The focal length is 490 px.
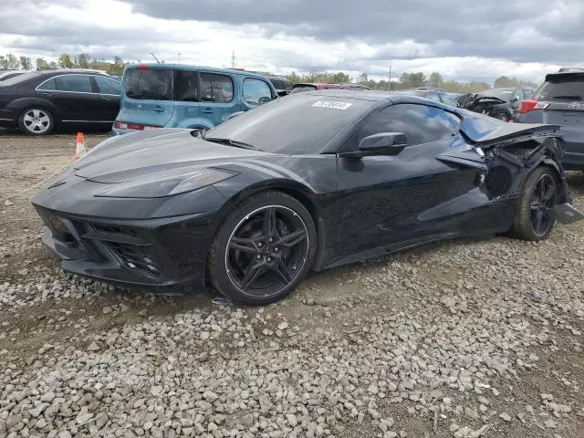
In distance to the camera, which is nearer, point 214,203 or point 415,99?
point 214,203

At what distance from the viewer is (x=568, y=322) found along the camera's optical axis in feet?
10.2

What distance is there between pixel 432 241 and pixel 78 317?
2.56 m

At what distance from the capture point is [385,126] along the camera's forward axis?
3.52 metres

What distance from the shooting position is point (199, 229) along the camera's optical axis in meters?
2.57

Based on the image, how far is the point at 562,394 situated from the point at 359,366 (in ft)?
3.29

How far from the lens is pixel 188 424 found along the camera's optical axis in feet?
6.59

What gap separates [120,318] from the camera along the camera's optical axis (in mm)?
2707

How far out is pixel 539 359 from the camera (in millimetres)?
2688

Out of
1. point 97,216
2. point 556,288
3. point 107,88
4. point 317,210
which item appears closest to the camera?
point 97,216

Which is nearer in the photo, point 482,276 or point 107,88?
point 482,276

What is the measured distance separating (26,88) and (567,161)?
9658 mm

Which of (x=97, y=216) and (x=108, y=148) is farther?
(x=108, y=148)

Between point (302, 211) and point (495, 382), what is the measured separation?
4.55 feet

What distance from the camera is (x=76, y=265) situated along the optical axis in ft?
8.86

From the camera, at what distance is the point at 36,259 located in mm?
3383

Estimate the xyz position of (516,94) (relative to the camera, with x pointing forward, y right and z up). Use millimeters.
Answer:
(15258, 7047, 3902)

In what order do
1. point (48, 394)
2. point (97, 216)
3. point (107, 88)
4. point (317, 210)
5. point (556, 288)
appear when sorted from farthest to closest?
1. point (107, 88)
2. point (556, 288)
3. point (317, 210)
4. point (97, 216)
5. point (48, 394)

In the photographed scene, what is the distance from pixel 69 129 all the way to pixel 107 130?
802 mm

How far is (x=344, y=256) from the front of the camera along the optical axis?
3.26 meters

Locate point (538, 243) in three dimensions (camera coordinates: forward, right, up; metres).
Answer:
(4.51, 2.28, -0.22)

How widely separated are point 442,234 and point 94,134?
9.43 metres

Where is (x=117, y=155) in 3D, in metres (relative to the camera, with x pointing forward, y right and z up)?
(3.38, -1.21, 0.44)
